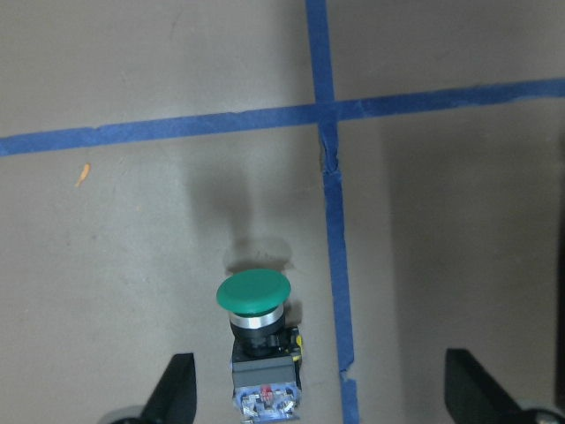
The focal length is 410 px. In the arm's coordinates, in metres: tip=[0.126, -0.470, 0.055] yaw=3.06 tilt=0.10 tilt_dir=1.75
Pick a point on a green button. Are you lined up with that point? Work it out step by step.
Green button: at (254, 296)
Going straight down, the gripper lands at: (303, 286)
Error right in the image ≈ -0.027 m
Error up in the image ≈ 0.007 m, ignoring height (the point only appears below the landing spot because of the viewpoint)
Image right, in the arm's axes = (cos(yaw), sin(yaw)) = (cos(3.06), sin(3.06)) = (-0.997, 0.082)
Image up, in the arm's axes = (-sin(yaw), cos(yaw)) = (-0.082, -0.997)
Move = error right × image right + error up × image up = -0.027 × (-0.997, 0.082) + 0.007 × (-0.082, -0.997) = (0.026, -0.009) m
Goal = tip + move = (0.126, -0.470) + (0.026, -0.009) = (0.152, -0.479) m
Distance to move = √(0.026² + (-0.009)²) = 0.028 m
Lined up (within 0.02 m)? 0.028 ≥ 0.02, so no
